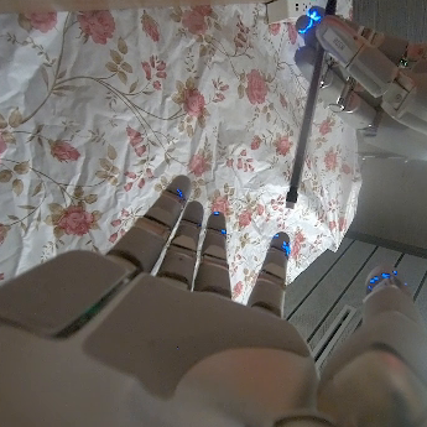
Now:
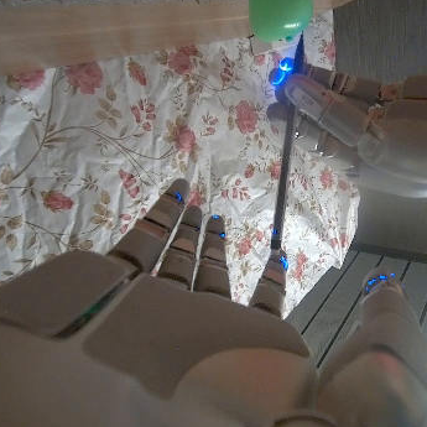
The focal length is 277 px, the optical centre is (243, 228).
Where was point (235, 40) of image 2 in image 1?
[251, 5]
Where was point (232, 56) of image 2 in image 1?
[246, 21]
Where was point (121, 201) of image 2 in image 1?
[128, 158]
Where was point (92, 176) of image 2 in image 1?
[99, 129]
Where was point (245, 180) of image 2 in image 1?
[251, 151]
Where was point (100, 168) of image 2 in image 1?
[108, 123]
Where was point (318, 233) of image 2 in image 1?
[318, 214]
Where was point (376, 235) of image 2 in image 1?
[373, 226]
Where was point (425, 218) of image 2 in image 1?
[422, 211]
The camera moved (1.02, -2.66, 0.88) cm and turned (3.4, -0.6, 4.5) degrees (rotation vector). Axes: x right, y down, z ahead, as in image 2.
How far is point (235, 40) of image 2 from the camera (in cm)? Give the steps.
Same point in image 1: (251, 5)
Lens distortion: small, but non-square pixels can throw off triangulation
Estimated depth ≈ 73.3 cm
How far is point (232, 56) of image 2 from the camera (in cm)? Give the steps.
Same point in image 1: (246, 21)
Lens distortion: small, but non-square pixels can throw off triangulation
Estimated depth ≈ 72.8 cm
